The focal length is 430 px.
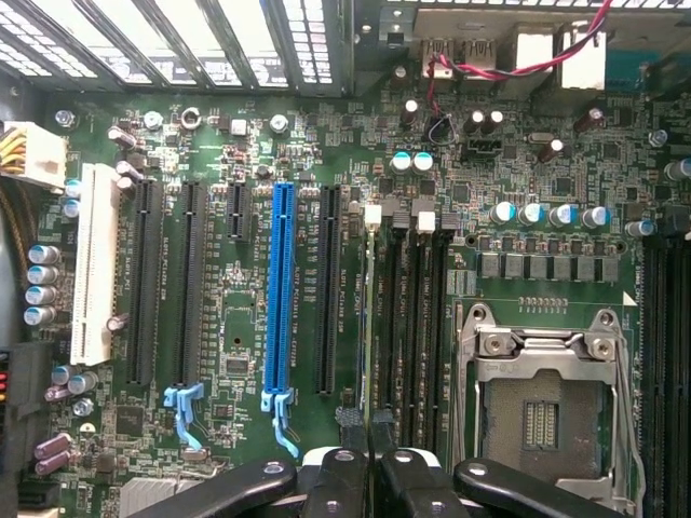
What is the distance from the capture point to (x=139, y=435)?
19.0cm

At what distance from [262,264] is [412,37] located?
4.55 inches

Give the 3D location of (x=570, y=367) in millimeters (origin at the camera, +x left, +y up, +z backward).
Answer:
(-96, -44, -180)

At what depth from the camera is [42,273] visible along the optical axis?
0.611 feet

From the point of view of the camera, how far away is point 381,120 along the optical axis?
0.19 meters

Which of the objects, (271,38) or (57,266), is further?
(57,266)

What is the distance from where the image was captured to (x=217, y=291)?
0.19 m

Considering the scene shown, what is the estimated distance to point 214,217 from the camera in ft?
0.63

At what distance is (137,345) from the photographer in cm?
18.5

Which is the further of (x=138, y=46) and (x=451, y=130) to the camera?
(x=451, y=130)

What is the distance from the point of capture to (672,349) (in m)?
0.18

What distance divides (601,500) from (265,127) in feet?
0.72

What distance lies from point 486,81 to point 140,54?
0.14 m

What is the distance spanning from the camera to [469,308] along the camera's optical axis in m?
0.19

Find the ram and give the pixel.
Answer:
[370, 313]

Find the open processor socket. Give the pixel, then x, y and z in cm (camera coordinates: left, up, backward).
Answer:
(540,404), at (-8.5, -6.1, -18.4)

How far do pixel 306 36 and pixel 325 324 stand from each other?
0.371 ft

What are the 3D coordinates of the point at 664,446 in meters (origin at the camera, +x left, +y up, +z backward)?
(-0.139, -0.079, -0.182)
